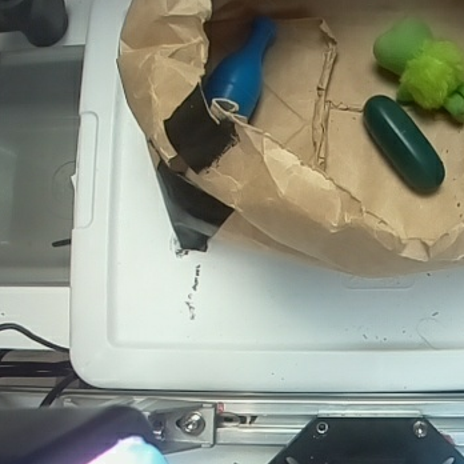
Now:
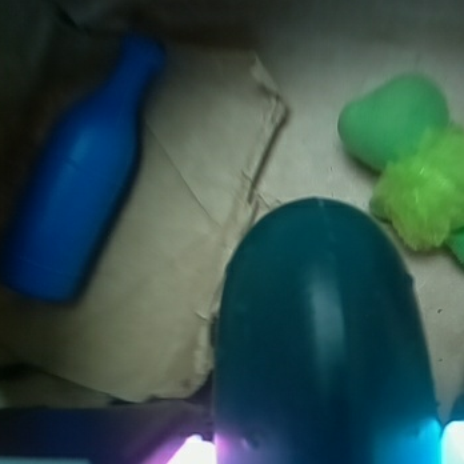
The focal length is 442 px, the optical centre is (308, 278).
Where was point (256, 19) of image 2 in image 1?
[312, 3]
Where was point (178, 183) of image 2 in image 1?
[277, 101]
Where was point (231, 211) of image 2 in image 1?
[314, 110]
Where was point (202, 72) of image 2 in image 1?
[282, 36]
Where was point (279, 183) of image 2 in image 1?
[339, 93]
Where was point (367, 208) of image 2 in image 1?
[395, 97]
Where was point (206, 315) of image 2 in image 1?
[307, 177]
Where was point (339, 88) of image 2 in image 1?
[364, 37]
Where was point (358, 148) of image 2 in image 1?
[387, 58]
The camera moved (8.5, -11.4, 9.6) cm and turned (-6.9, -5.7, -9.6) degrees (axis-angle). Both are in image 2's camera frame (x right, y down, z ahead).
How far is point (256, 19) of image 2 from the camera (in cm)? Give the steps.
Match in image 1: (312, 3)
Lens distortion: too large to triangulate
Depth ≈ 17.0 cm
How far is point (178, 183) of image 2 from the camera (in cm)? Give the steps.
Match in image 1: (277, 101)
Lens distortion: small
Without the rotation = (277, 101) rotated by (6.9, 5.7, 9.6) degrees = (357, 37)
Shift in x = 357 − 178 = 179 px
Pixels from centre = 357 − 308 = 49 px
Depth = (focal length × move right − pixels from centre × move ahead) ÷ shift = (442 × 8.5 − 49 × 9.6) ÷ 179 = (3757 − 470.4) ÷ 179 = 3286.6 ÷ 179 = 18.4 cm
